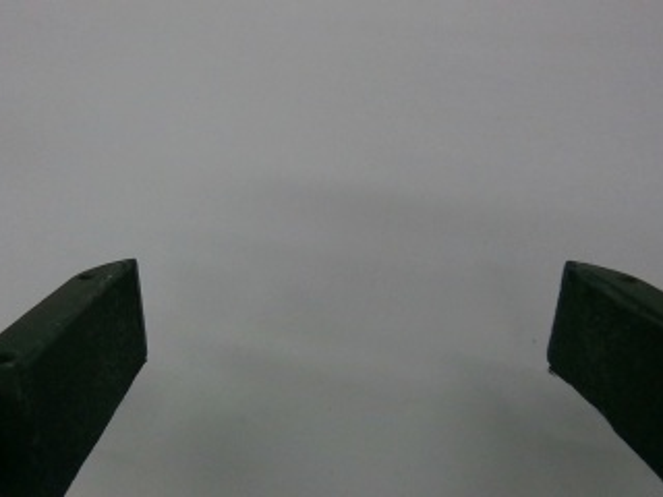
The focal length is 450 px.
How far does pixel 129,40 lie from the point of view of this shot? 21.7 cm
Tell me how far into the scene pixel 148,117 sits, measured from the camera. 18.0 cm
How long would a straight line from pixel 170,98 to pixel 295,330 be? 12.3 cm
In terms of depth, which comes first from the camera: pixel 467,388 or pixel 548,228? Pixel 467,388
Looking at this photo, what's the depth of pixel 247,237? 14.1 cm
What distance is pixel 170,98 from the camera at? 18.7 cm
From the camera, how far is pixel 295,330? 12.2 cm
